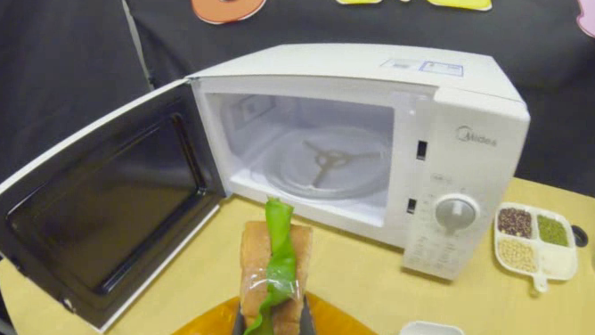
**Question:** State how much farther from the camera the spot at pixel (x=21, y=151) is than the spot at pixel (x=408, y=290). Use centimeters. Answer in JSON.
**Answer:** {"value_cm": 34.6}

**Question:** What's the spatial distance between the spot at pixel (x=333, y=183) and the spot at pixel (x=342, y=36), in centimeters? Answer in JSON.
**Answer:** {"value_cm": 41.9}

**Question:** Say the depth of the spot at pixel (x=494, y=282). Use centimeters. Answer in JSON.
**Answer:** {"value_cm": 29.7}

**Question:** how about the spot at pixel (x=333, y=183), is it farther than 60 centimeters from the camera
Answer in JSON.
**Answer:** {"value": false}

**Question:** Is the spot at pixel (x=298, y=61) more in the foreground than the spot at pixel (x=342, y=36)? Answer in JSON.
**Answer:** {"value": true}

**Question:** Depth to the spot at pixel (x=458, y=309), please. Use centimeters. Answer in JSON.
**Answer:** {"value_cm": 27.6}

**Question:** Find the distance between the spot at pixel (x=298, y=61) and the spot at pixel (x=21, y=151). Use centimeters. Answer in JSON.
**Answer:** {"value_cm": 102.9}

